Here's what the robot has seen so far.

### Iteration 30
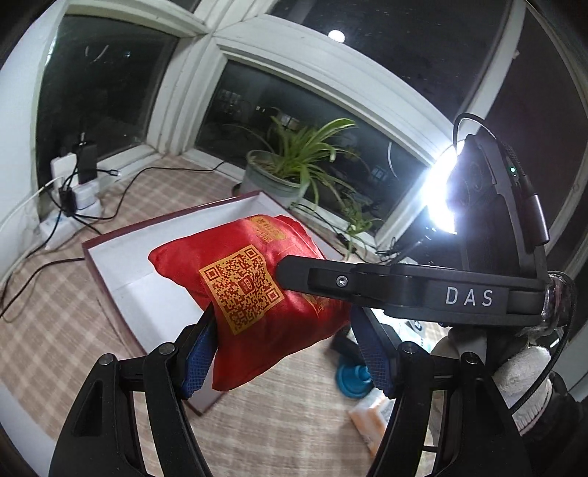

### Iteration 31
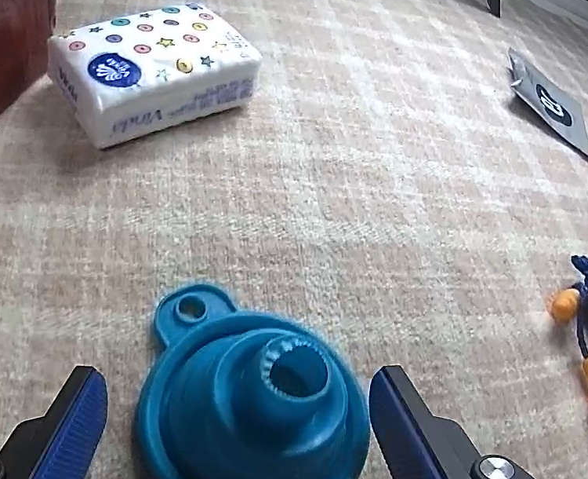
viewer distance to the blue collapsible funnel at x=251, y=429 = 9.6 centimetres
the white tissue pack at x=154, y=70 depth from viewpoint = 16.2 centimetres
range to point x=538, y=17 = 45.2 centimetres
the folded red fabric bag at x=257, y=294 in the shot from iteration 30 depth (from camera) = 11.1 centimetres
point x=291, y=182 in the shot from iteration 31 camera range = 18.5 centimetres
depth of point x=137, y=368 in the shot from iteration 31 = 12.6 centimetres
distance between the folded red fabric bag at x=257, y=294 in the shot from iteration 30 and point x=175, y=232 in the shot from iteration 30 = 21.2 centimetres
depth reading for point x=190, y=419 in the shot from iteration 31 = 10.4 centimetres
